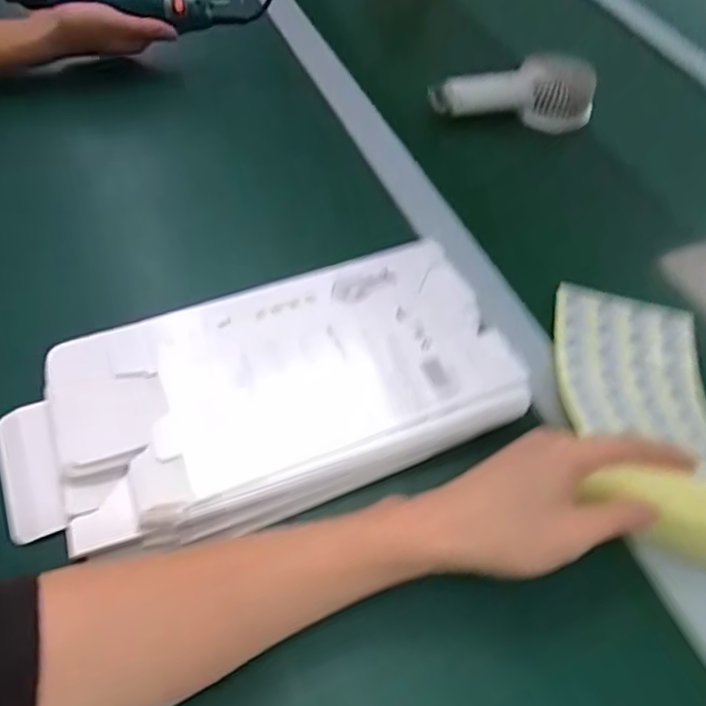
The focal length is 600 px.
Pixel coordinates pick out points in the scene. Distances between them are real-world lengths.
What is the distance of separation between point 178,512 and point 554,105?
532 millimetres

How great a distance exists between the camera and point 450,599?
0.32 metres

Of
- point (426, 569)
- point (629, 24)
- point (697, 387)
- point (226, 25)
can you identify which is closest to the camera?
point (426, 569)

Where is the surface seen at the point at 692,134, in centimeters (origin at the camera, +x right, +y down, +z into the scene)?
(116.4, -75.1, 206.6)

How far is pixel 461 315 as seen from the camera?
1.411 feet

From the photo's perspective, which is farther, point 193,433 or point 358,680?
point 193,433

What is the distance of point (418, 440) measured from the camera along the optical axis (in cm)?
38.4

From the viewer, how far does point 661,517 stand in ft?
1.10

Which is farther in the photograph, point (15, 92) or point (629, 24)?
point (629, 24)

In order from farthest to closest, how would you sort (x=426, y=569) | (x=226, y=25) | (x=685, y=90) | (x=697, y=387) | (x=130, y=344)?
1. (x=685, y=90)
2. (x=226, y=25)
3. (x=697, y=387)
4. (x=130, y=344)
5. (x=426, y=569)

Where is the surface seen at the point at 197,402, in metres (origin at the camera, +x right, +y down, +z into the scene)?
(-0.097, 0.031, 0.377)

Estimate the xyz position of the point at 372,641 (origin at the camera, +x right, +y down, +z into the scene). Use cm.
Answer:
(1.0, 15.3, 32.0)

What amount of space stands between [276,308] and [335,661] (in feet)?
0.73

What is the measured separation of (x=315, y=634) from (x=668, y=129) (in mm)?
2222

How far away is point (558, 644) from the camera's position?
1.061ft

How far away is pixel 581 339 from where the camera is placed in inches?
18.13

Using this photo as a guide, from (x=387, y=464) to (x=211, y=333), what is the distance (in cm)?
14.7

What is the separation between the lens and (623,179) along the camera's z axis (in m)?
2.23

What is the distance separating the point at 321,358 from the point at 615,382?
212 millimetres

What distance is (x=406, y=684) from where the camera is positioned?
31.5cm

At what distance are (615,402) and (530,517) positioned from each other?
147 mm

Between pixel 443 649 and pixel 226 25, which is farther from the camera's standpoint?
pixel 226 25

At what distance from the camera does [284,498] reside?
1.192ft
